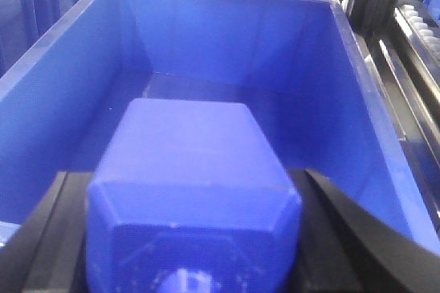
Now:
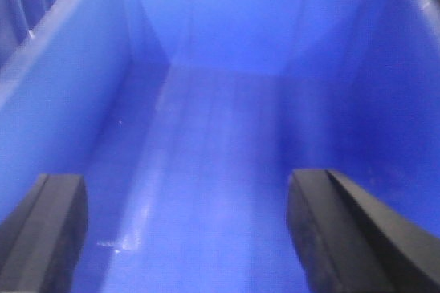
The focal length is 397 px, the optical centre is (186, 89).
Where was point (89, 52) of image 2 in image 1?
[92, 48]
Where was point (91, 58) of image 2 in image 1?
[92, 53]
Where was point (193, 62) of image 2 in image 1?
[173, 70]
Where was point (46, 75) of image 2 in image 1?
[63, 54]
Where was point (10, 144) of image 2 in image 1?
[36, 95]
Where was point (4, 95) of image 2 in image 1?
[36, 60]
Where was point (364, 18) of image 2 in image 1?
[305, 39]
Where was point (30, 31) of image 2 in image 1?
[39, 37]
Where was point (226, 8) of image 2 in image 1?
[200, 26]
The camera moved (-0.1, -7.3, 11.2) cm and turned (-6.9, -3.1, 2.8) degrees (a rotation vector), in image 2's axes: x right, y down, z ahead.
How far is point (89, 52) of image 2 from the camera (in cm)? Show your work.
Match in image 1: (92, 48)
Lens distortion: small
Corrected for the turn = (92, 48) rotated by (6.9, 3.1, -2.8) degrees = (110, 4)
Parallax in y = 4 - 52 = -48 px
Pixels from centre = 4 - 89 = -85 px
Depth = (focal length * move down - pixels from centre * move ahead) / parallax = (397 * (-7.3) - (-85) * 11.2) / (-48) = (-2898.1 - (-952)) / (-48) = -1946.1 / (-48) = 40.5 cm
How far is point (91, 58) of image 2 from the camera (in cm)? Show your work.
Match in image 1: (92, 53)
Lens distortion: small
Corrected for the turn = (92, 53) rotated by (6.9, 3.1, -2.8) degrees = (110, 9)
Parallax in y = 9 - 58 = -49 px
Pixels from centre = 9 - 89 = -80 px
Depth = (focal length * move down - pixels from centre * move ahead) / parallax = (397 * (-7.3) - (-80) * 11.2) / (-49) = (-2898.1 - (-896)) / (-49) = -2002.1 / (-49) = 40.9 cm
